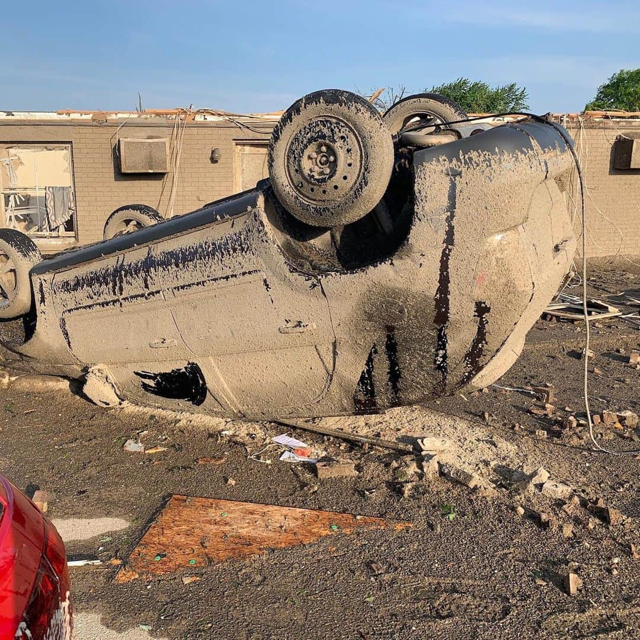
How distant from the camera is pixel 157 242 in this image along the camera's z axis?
4.23m

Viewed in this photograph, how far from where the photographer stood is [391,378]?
372 cm

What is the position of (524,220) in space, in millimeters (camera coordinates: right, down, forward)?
(1108, -542, 3279)

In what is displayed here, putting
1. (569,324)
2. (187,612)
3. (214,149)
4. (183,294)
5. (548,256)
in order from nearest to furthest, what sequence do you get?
(187,612)
(548,256)
(183,294)
(569,324)
(214,149)

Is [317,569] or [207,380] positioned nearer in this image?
[317,569]

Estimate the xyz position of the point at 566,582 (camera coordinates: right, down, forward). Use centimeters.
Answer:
(113, 120, 276)

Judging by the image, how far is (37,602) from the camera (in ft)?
5.77

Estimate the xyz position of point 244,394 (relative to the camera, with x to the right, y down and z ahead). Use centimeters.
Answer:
(-53, 52, 424)

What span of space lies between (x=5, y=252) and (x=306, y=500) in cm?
344

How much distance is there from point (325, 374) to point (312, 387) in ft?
0.51

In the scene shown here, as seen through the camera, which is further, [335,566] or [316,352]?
[316,352]

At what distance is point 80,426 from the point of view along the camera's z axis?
489 cm

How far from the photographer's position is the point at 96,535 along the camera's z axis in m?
3.31

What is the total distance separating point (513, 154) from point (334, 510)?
7.30 ft

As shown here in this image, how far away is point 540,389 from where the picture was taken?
533 cm

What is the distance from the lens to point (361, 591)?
2777mm

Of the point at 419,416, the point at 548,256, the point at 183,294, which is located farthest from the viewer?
the point at 419,416

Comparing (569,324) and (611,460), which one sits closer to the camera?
(611,460)

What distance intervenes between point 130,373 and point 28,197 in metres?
7.96

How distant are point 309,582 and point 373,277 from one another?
5.40 ft

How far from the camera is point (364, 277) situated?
11.4ft

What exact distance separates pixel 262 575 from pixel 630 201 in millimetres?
12868

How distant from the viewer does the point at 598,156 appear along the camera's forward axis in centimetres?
1276
